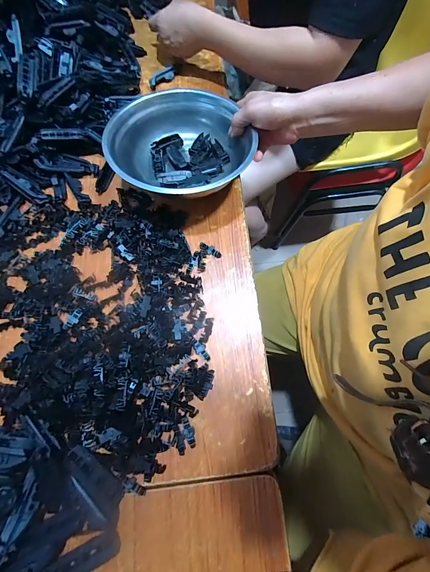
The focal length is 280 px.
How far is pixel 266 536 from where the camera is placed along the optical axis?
12.04 inches

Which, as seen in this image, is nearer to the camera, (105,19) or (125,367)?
(125,367)

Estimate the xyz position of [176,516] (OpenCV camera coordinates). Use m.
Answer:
(-0.038, 0.242, 0.318)

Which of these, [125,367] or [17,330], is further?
[17,330]

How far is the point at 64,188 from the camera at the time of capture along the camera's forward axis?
1.506 ft

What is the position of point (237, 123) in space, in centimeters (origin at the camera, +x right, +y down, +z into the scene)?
(3.4, -23.2, 38.1)

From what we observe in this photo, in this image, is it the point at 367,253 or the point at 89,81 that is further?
the point at 89,81

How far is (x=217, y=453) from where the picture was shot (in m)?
0.331

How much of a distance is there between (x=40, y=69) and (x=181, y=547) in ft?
2.152

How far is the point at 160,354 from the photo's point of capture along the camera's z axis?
1.165 feet

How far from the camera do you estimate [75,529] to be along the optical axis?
0.320 metres

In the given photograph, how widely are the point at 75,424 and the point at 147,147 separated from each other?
385mm

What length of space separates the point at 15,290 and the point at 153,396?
24.7cm

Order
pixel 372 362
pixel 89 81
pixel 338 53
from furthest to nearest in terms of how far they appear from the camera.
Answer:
pixel 89 81 > pixel 338 53 > pixel 372 362

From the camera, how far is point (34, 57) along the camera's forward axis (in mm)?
438

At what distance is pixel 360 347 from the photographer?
0.272 m

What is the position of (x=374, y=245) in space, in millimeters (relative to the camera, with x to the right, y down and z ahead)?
(149, -39, 245)

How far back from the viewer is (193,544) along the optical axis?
1.022 ft

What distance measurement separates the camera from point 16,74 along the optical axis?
1.424 ft

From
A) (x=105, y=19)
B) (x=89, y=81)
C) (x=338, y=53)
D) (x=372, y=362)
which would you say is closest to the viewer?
(x=372, y=362)

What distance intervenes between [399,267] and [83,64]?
22.97 inches

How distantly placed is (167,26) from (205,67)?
0.096 meters

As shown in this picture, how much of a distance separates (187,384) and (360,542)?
0.252 m
